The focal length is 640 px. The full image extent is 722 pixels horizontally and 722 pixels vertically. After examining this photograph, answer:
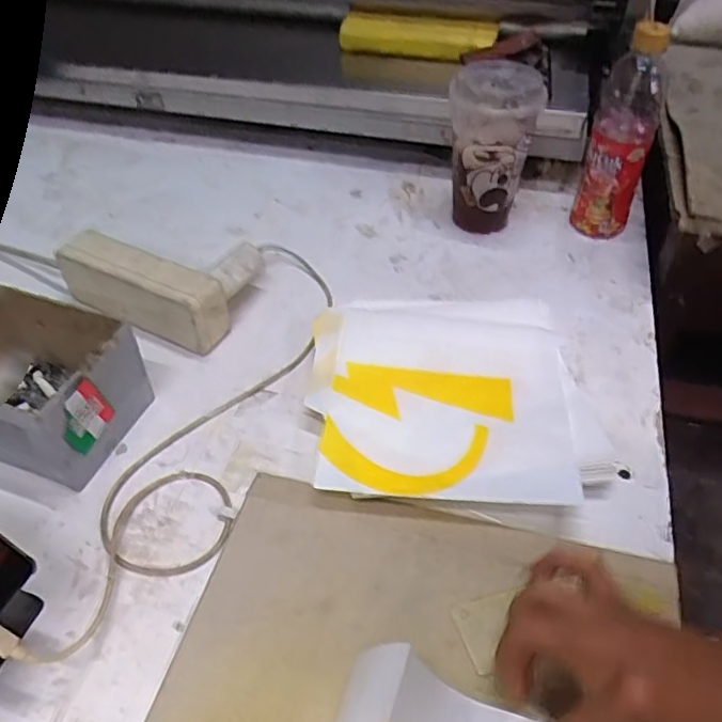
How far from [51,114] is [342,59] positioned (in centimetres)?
41.4

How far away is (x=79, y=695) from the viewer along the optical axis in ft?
1.158

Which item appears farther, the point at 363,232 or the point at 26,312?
the point at 363,232

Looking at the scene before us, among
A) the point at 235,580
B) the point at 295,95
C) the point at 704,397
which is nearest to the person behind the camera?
the point at 235,580

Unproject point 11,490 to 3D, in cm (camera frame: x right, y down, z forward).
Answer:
(-24.9, 9.2, 45.3)

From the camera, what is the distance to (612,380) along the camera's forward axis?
0.512 m

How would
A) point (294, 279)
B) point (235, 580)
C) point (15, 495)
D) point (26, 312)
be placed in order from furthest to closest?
point (294, 279) > point (26, 312) > point (15, 495) > point (235, 580)

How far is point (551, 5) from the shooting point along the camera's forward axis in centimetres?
75.7

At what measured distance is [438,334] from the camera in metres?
0.525

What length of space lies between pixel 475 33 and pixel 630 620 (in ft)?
2.293

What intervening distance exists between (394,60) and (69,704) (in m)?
0.772

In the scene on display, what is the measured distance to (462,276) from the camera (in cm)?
63.2

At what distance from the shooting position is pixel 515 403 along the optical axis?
0.471 meters

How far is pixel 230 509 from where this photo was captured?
16.94 inches

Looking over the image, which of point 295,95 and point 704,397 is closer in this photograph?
point 295,95

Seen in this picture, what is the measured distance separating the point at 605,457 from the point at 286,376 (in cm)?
25.2

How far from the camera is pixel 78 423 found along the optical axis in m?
0.428

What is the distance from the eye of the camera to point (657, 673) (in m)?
0.299

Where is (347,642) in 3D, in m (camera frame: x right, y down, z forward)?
(-0.008, 0.163, 0.369)

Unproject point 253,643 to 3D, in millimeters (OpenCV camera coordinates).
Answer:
(-62, 163, 368)

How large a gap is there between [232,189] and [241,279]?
224mm

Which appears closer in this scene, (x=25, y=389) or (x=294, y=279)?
(x=25, y=389)

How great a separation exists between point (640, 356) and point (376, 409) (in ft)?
0.788
